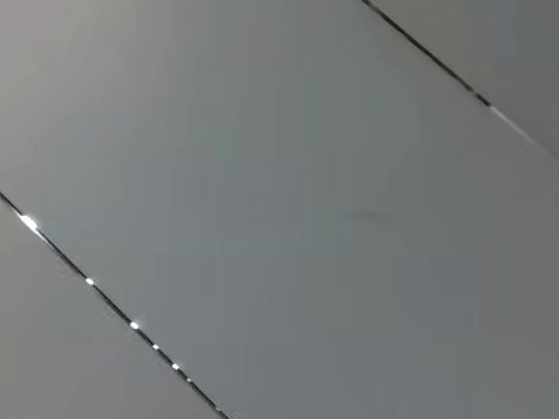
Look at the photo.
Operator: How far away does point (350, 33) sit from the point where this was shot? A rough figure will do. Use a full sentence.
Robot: In this image, the depth of point (350, 33) is roughly 35 inches.
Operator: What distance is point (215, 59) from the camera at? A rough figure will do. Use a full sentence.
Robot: Point (215, 59) is at a depth of 35 inches.
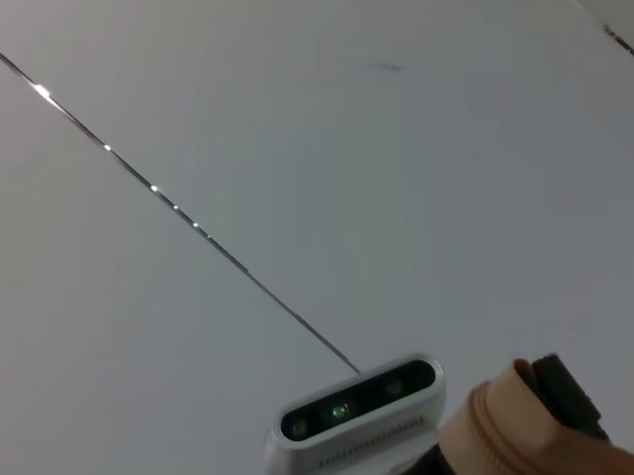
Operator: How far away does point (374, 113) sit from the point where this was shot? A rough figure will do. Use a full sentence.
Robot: In this image, the depth of point (374, 113) is roughly 30 inches.
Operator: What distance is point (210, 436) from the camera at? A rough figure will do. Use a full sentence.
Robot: Point (210, 436) is at a depth of 29 inches.
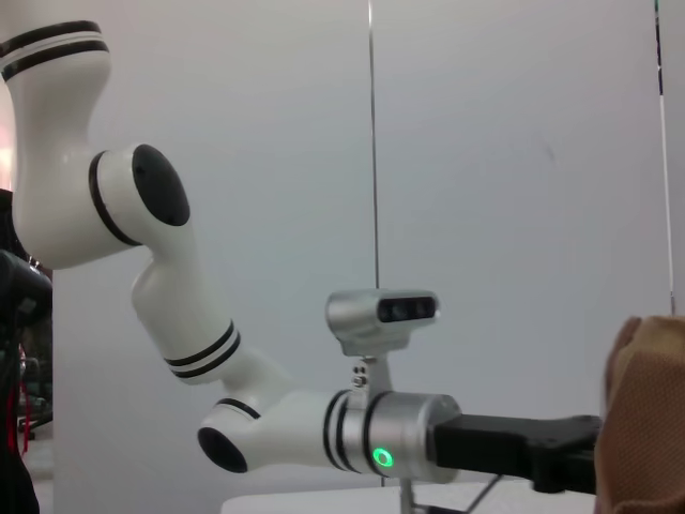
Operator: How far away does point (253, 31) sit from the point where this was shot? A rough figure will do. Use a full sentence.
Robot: In this image, the depth of point (253, 31) is roughly 32 inches.
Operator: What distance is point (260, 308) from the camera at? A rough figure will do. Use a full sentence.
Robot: Point (260, 308) is at a depth of 32 inches.
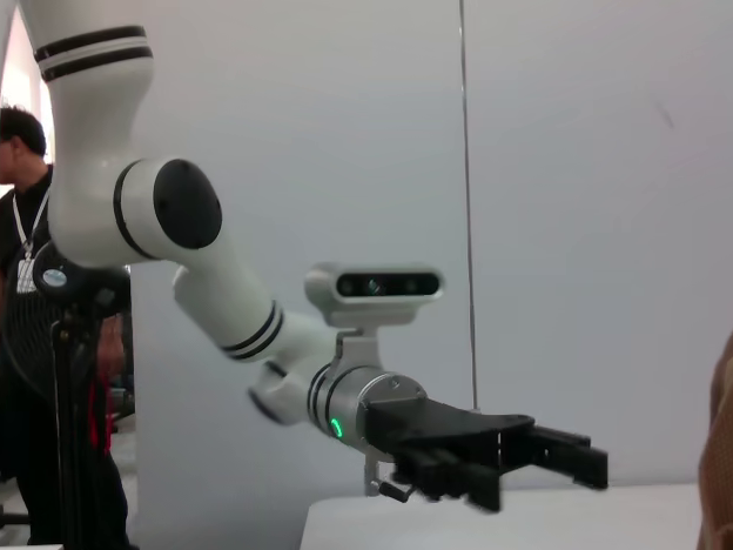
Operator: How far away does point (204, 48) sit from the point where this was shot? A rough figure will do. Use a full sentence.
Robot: In this image, the depth of point (204, 48) is roughly 32 inches.
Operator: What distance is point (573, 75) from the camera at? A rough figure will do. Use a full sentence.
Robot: Point (573, 75) is at a depth of 33 inches.
